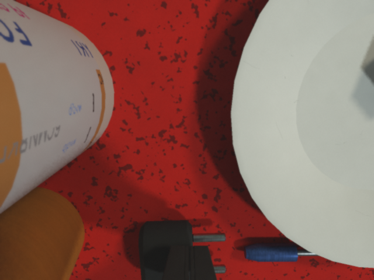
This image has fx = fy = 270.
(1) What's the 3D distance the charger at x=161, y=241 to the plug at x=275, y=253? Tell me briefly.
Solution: Roughly 61 mm.
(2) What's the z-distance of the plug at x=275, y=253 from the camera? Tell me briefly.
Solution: Maybe 143 mm.
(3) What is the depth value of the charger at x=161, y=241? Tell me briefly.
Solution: Estimated at 130 mm.
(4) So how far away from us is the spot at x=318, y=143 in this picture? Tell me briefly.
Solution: Looks like 134 mm.
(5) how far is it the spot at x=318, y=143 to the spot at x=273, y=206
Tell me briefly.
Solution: Approximately 39 mm.
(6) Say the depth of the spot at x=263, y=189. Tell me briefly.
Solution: 124 mm from the camera.
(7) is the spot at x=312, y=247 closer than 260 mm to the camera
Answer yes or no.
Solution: Yes
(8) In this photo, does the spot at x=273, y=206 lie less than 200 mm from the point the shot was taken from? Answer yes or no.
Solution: Yes
